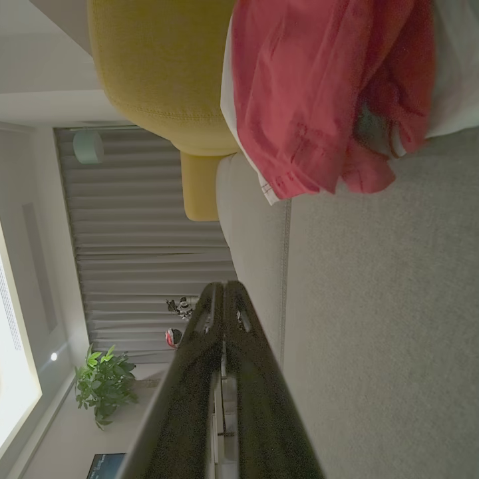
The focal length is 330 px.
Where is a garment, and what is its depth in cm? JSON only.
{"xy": [302, 40], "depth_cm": 16.1}
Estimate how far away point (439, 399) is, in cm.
16.5
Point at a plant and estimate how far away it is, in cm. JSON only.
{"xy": [104, 376], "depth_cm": 349.3}
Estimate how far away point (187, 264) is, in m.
4.09
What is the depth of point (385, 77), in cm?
15.2
